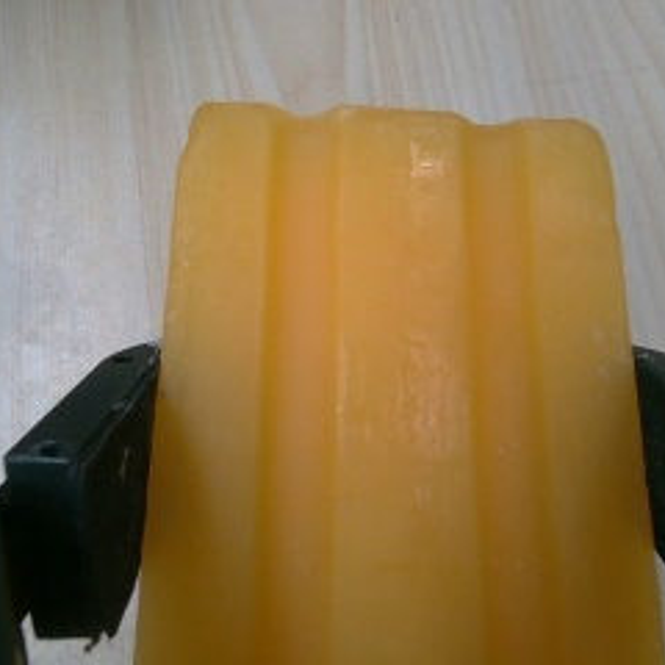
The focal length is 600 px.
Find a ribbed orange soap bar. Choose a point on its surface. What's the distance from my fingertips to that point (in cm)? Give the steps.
Where the fingertips would meet: at (379, 367), depth ≈ 11.2 cm
Ribbed orange soap bar: at (400, 491), depth ≈ 7.9 cm
Ahead = object depth - fingertip depth = 7.9 - 11.2 = -3.3 cm
Right of the fingertips ≈ 0.0 cm
Down from the fingertips ≈ 1.4 cm
Total distance = √(ahead² + right² + down²) = √((-3.3)² + 0.0² + 1.4²) = 3.6 cm
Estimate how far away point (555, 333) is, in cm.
8.5
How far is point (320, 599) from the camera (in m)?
0.076
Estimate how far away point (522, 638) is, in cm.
7.6
